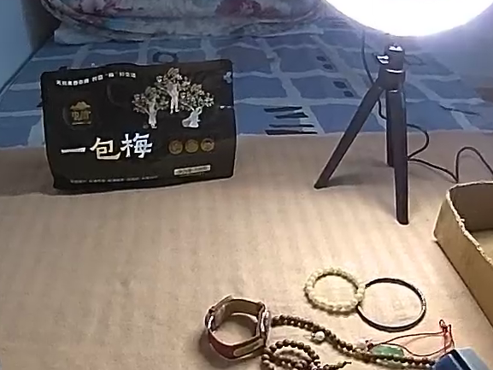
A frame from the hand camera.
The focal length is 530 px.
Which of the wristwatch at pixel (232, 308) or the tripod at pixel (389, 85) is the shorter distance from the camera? Going with the wristwatch.
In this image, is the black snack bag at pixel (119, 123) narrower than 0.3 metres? yep
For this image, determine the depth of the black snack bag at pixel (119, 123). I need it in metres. 0.631 metres, roughly.
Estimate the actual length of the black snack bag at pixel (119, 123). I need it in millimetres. close to 236 millimetres
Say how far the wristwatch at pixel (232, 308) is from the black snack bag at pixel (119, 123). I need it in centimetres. I get 28.1 centimetres.
